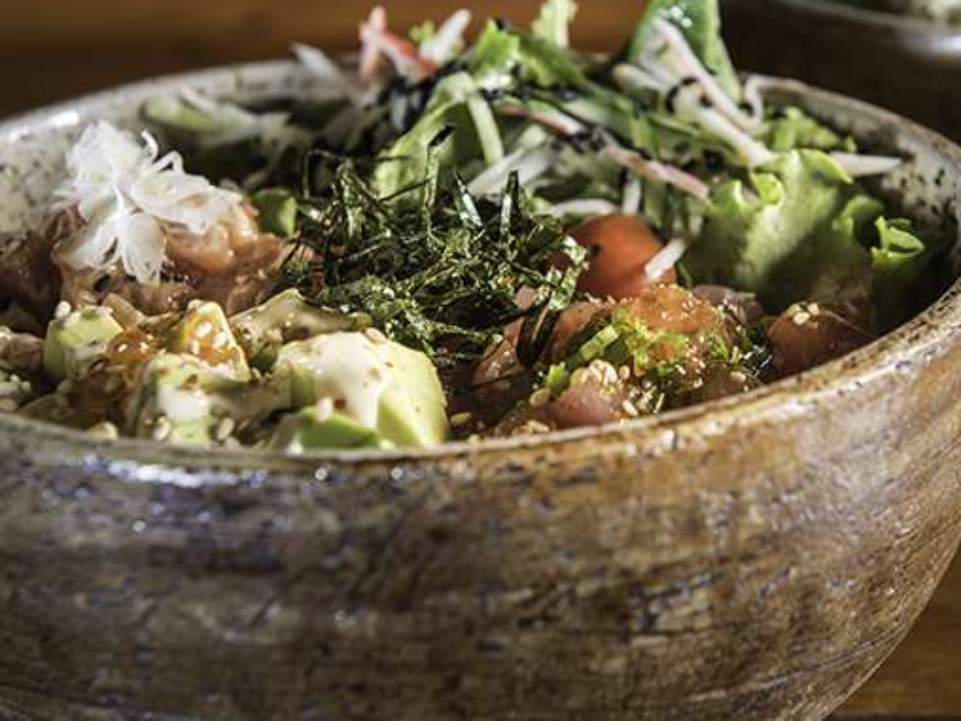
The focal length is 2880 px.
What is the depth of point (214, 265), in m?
0.453
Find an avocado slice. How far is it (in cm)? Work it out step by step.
Pixel: (366, 385)
Endpoints: (279, 354), (445, 413)
Apparent size = sqrt((445 - 279)**2 + (413 - 354)**2) = 176 px
Real size ~ 2.4 cm
Depth = focal length * real size / apparent size = 2880 * 2.4 / 176 = 39.3 cm
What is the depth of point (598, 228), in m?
0.473
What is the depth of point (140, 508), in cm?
36.1
